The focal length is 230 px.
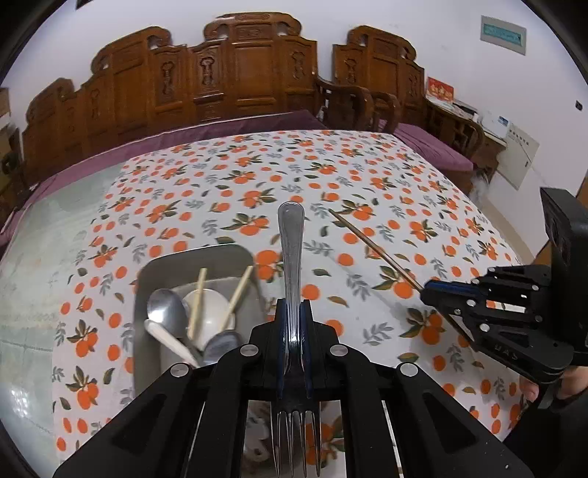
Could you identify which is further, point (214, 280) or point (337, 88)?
point (337, 88)

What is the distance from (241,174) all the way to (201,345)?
1.052 ft

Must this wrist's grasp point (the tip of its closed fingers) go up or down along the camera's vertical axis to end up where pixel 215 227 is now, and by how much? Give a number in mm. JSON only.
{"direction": "up", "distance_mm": 67}

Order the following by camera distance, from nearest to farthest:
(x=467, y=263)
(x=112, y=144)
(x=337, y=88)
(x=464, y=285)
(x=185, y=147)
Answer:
(x=464, y=285)
(x=467, y=263)
(x=185, y=147)
(x=337, y=88)
(x=112, y=144)

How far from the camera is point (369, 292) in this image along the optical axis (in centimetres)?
25.1

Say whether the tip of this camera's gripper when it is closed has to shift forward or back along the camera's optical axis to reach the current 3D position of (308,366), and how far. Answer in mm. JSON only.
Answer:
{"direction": "back", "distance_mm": 56}

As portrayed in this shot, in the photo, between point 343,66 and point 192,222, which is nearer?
point 192,222

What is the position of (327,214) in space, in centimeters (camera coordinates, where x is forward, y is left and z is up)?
(33.8, -5.2, 5.4)

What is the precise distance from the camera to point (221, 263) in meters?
0.228

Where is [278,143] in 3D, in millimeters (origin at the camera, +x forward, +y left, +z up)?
(514, 37, 264)

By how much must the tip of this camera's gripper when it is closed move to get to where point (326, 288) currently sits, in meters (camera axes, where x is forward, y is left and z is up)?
(0.122, -0.037, -0.009)

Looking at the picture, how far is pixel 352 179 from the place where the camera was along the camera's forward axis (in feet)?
1.357

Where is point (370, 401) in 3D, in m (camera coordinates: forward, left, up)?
(0.054, -0.023, -0.045)

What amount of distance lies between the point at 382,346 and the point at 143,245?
1.106 feet

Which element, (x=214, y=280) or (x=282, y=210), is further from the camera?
(x=214, y=280)

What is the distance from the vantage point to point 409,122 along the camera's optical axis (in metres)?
1.210

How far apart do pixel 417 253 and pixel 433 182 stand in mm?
273

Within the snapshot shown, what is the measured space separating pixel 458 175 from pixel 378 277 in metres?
1.059

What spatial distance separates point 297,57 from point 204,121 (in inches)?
24.23

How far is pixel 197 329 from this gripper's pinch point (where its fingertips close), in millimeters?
116

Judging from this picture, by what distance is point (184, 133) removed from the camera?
34.22 inches

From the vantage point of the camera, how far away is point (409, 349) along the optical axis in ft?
0.668

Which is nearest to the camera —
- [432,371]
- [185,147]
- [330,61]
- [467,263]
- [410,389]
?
[410,389]

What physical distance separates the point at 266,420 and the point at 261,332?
0.127 metres

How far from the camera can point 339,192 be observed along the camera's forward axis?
0.381 m

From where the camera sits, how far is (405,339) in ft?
0.694

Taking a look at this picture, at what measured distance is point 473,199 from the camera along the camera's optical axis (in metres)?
1.283
